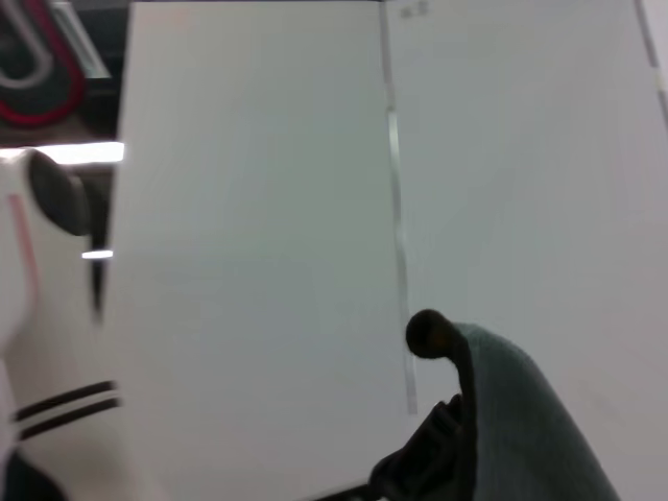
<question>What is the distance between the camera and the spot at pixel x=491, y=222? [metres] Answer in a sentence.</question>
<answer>The camera is separated from the spot at pixel x=491, y=222 by 0.854 m.</answer>
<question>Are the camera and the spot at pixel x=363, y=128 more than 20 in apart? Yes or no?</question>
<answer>Yes</answer>
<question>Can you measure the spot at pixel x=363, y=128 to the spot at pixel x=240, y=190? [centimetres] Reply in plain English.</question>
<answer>Straight-line distance, the spot at pixel x=363, y=128 to the spot at pixel x=240, y=190: 19.8 cm.</answer>
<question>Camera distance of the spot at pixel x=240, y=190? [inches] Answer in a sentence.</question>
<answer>The spot at pixel x=240, y=190 lies at roughly 35.3 in from the camera.</answer>
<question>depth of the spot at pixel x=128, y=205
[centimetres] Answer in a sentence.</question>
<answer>The z-distance from the camera to the spot at pixel x=128, y=205 is 89.7 cm.</answer>
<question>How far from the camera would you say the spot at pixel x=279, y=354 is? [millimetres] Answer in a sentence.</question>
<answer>From the lens, the spot at pixel x=279, y=354 is about 818 mm away.</answer>
